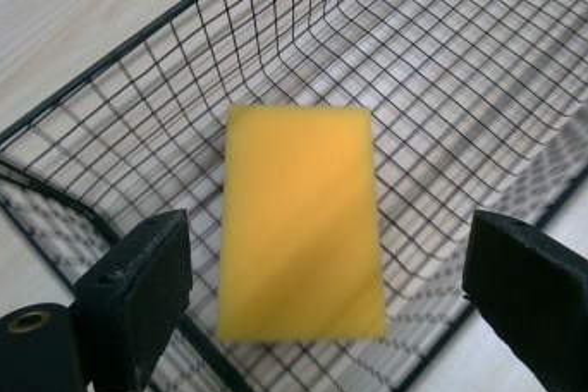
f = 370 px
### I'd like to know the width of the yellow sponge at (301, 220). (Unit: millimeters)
65mm wide.

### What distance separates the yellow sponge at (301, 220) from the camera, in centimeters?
It's roughly 15.6cm from the lens.

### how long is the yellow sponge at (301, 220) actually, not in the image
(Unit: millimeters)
It measures roughly 99mm.

